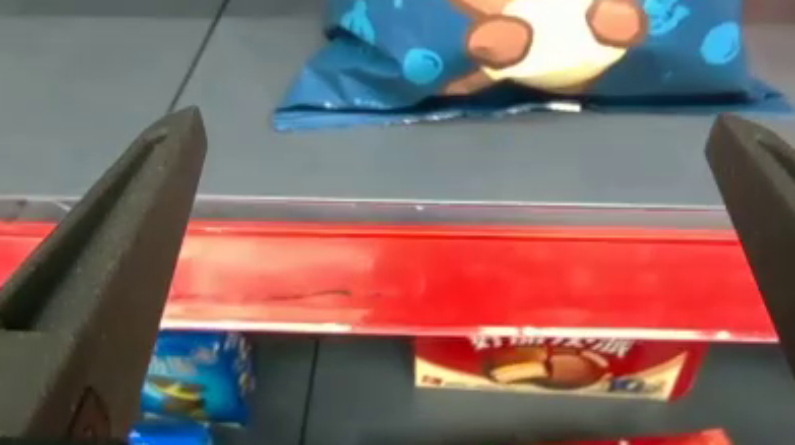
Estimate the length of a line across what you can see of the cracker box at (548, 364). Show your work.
Real span: about 23.5 cm
Edge pixels: (414, 357), (695, 372)
Span in pixels = sqrt((695 - 414)^2 + (372 - 357)^2) = 281 px
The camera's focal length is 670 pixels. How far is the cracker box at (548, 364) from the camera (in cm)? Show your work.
Depth = focal length * real span / span in pixels = 670 * 23.5 / 281 = 56.0 cm
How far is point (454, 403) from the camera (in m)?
0.571
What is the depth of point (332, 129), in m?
0.250
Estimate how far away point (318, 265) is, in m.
0.218
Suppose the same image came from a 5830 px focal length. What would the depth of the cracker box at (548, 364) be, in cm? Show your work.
Depth = focal length * real span / span in pixels = 5830 * 23.5 / 281 = 487.6 cm
